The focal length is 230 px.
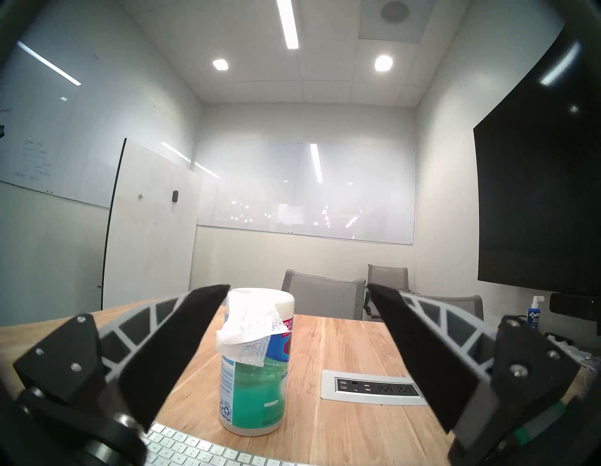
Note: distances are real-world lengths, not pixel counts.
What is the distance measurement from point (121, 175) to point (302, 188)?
77.15 inches

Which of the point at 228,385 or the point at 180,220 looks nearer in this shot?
the point at 228,385

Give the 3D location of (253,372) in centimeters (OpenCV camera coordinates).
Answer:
(-6.0, 20.3, 29.9)

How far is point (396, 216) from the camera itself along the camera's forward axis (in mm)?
2745

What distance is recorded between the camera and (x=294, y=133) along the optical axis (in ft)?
10.009

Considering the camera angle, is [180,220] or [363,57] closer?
[363,57]

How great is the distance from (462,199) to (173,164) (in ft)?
9.025

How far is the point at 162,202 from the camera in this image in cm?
226.1

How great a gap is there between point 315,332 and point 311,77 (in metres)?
2.799

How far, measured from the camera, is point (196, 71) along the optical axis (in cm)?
257.9

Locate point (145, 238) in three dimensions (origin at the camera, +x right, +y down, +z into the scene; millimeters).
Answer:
(-1468, 109, 2084)

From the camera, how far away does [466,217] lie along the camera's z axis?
158.8 cm

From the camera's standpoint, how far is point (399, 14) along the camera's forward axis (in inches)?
62.13

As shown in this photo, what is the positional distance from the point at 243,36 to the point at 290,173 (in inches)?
63.18

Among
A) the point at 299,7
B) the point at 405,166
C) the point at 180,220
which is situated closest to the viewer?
the point at 299,7

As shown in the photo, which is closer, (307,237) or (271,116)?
(307,237)

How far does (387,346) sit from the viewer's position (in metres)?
0.710

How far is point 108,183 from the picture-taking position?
1.889m

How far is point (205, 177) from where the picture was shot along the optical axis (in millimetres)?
3154

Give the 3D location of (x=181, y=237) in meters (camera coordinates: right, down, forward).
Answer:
(-1.368, 0.118, 2.608)

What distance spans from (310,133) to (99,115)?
2.355m

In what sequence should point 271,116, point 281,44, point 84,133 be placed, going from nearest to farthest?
1. point 84,133
2. point 281,44
3. point 271,116

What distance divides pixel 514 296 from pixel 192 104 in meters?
3.912
